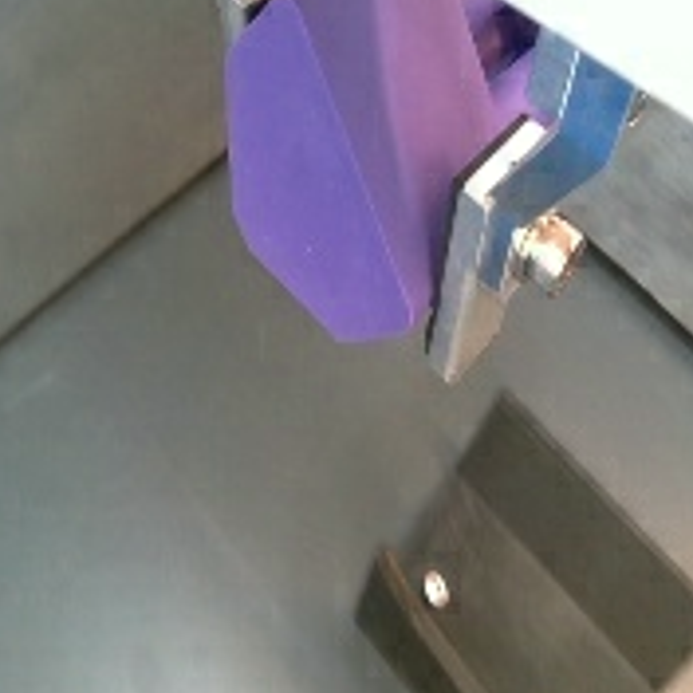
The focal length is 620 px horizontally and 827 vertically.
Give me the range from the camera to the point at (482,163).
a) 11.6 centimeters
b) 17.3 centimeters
a
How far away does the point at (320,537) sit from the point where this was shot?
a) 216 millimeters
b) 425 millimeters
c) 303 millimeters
c
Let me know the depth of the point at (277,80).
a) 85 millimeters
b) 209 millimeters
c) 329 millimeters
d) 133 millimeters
d
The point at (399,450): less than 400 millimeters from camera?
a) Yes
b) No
a
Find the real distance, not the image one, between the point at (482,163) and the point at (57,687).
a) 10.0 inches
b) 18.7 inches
a
